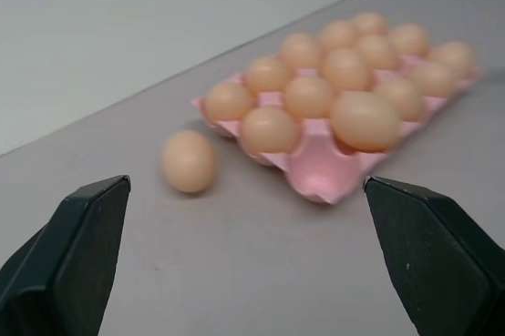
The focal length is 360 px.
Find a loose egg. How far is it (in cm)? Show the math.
Pixel: (190, 161)
Endpoints: (189, 129), (189, 193)
Apparent size = 193 - 129 = 64 px
True size ≈ 4.5 cm
Distance = focal length * true size / apparent size = 360 * 4.5 / 64 = 25.3 cm
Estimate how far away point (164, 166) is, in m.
0.238
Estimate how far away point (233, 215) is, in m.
0.236
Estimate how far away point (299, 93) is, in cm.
26.0
